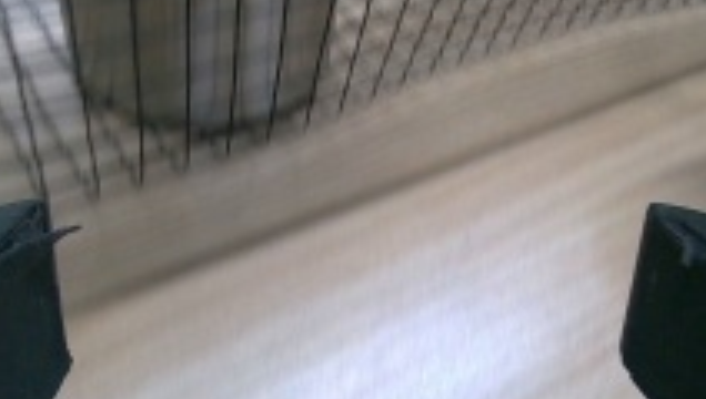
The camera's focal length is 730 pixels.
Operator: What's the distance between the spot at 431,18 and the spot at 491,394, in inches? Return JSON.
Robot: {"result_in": 6.0}
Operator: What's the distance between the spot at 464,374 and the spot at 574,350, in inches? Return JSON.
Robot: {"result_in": 1.3}
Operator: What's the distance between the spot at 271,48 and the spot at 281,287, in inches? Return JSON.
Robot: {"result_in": 2.8}
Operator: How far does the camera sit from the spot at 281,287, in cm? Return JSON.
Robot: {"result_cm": 19.2}
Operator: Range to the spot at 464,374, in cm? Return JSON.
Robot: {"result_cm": 18.3}
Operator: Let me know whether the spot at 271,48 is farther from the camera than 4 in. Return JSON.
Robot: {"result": true}
